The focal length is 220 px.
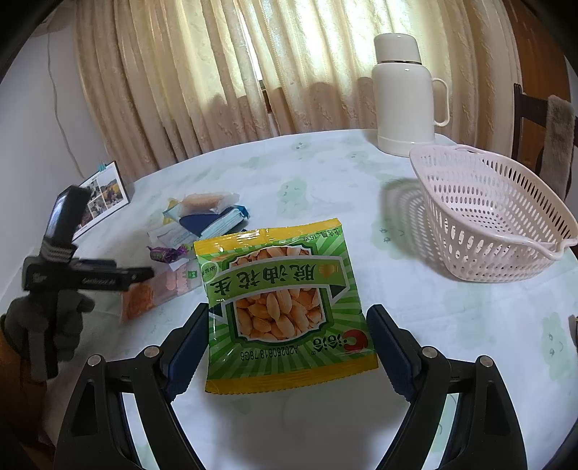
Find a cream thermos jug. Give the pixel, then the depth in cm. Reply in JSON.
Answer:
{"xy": [405, 97], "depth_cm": 28.3}

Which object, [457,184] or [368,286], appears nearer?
[368,286]

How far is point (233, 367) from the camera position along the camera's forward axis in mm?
92

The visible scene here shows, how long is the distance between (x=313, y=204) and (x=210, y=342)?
0.22 meters

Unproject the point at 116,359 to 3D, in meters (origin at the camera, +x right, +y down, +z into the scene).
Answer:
(-0.174, 0.115, 0.150)

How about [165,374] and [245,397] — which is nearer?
[165,374]

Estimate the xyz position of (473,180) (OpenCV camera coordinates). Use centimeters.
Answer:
(21.3, -7.4, 18.5)

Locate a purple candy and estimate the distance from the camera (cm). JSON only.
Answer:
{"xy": [168, 253], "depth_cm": 22.5}

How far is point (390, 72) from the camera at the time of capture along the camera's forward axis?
26.5 cm

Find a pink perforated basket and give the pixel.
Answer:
(488, 246)

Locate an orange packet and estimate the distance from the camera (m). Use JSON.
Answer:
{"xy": [139, 302], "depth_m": 0.203}

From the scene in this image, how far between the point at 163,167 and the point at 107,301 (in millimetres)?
1022

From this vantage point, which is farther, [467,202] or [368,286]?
[467,202]

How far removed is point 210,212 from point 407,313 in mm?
217

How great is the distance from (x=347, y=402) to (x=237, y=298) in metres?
0.09

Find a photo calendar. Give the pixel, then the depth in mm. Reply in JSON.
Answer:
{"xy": [108, 191], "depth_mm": 485}

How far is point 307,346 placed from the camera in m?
0.10

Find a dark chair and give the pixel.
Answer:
[533, 108]

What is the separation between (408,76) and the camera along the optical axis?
0.835 ft

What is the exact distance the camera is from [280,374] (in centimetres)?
9.1

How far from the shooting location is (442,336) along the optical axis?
0.387 ft

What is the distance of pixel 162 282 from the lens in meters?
0.22

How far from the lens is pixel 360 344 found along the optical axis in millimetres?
96
